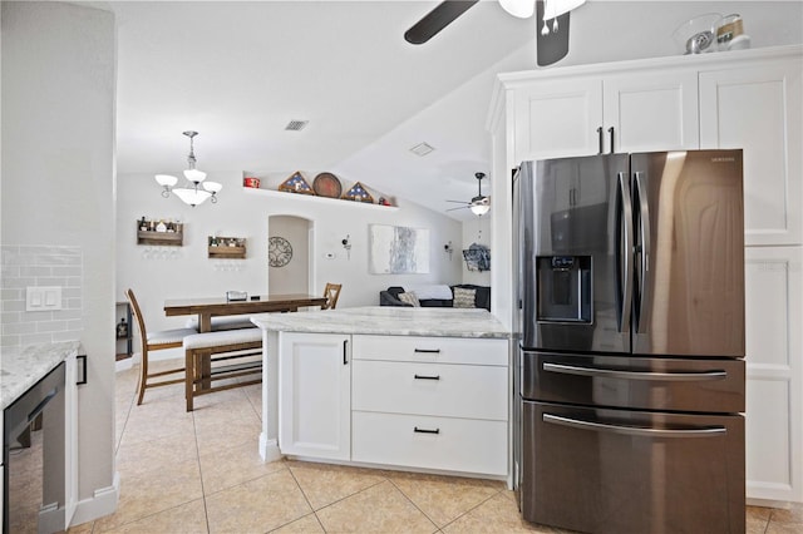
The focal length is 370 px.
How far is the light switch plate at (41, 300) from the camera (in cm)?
158.1
